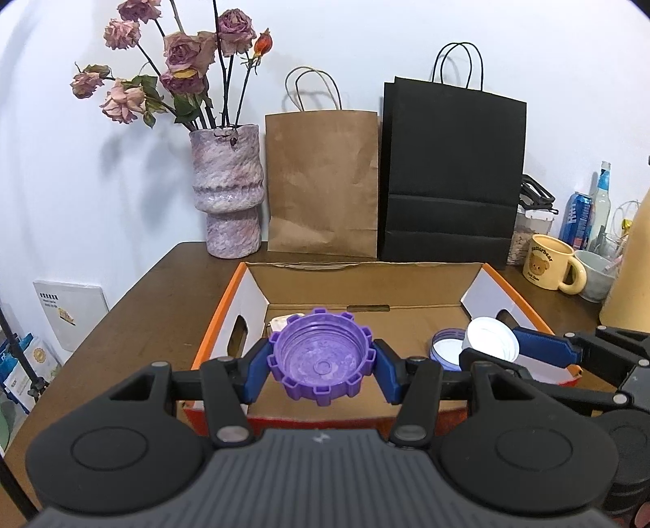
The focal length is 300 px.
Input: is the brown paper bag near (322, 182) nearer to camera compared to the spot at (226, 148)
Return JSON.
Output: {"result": false}
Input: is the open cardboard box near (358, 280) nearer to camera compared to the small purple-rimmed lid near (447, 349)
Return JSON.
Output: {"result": false}
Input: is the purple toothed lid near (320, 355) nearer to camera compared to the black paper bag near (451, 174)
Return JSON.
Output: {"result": true}
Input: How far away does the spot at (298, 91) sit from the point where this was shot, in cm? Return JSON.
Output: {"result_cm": 50.9}
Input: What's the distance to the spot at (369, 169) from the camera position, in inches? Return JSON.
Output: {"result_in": 20.3}
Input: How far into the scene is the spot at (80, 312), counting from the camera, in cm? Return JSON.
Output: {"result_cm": 78.5}
